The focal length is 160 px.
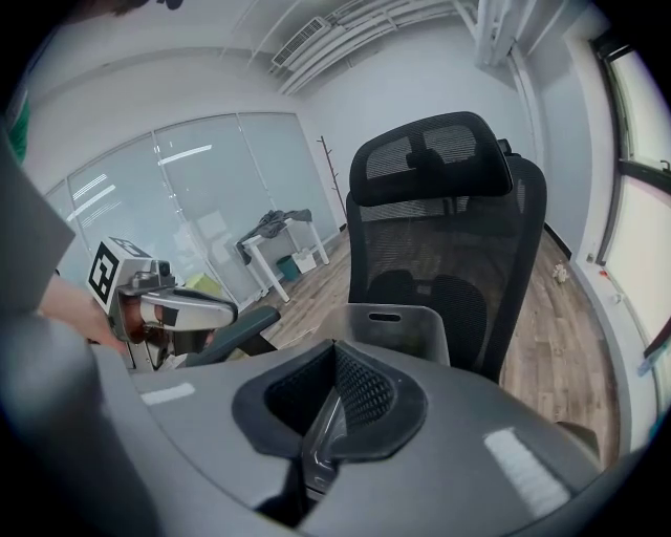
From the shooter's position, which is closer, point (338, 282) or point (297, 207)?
point (338, 282)

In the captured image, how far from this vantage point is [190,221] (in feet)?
4.273

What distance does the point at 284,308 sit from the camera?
1.559m

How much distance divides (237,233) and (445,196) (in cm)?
201.5

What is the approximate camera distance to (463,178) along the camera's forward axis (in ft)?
0.766

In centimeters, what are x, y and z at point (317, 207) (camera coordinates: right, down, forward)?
(-31.0, -94.9, 260.2)

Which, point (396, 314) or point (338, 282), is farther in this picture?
point (338, 282)

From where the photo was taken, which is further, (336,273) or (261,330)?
(336,273)

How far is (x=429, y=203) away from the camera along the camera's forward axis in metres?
0.320

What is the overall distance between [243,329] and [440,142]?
1.906 feet

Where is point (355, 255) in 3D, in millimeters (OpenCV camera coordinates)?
(64, -23, 488)

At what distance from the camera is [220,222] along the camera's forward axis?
1550mm

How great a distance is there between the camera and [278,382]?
5.8 centimetres

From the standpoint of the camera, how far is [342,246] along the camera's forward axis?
7.919 feet

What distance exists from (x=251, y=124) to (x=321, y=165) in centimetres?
128.6

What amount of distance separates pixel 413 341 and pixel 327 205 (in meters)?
2.740

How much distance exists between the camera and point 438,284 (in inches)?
12.72

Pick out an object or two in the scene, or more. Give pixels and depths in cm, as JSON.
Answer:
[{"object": "basket", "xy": [398, 328], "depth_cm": 37.0}]
